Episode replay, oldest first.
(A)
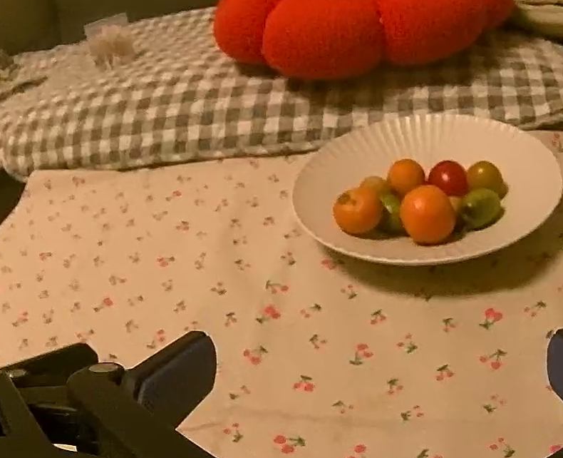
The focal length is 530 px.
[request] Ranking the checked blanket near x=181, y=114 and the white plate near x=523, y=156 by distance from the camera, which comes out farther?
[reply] The farther one is the checked blanket.
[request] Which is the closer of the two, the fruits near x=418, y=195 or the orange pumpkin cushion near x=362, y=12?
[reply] The fruits, by the look of it.
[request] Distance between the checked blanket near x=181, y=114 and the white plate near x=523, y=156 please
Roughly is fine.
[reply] ~0.37 metres
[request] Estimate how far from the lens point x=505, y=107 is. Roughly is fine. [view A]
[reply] It's roughly 0.48 metres from the lens.
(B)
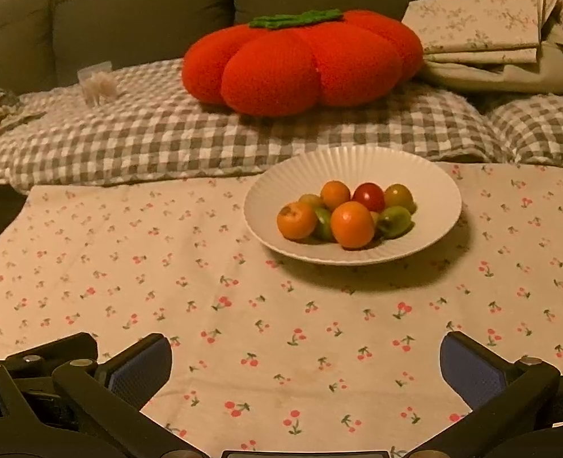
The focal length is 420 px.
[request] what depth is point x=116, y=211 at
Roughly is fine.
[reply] About 0.53 metres.
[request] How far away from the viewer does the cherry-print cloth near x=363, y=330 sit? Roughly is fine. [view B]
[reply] 0.32 metres or so.
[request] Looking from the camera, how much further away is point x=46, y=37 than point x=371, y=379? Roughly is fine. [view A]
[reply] By about 0.85 metres.
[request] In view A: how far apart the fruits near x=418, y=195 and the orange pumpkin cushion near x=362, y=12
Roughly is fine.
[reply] Just about 0.23 metres.
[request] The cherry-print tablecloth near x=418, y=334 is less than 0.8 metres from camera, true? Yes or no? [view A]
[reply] Yes.
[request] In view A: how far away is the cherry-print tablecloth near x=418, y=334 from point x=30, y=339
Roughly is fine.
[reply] Around 0.31 metres.
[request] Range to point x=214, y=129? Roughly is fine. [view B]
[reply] Roughly 0.56 metres from the viewpoint.
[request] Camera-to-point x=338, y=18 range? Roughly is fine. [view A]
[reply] Around 0.49 metres.
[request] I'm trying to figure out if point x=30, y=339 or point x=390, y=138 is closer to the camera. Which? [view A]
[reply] Point x=30, y=339 is closer to the camera.
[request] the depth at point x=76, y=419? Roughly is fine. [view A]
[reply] The depth is 0.08 metres.
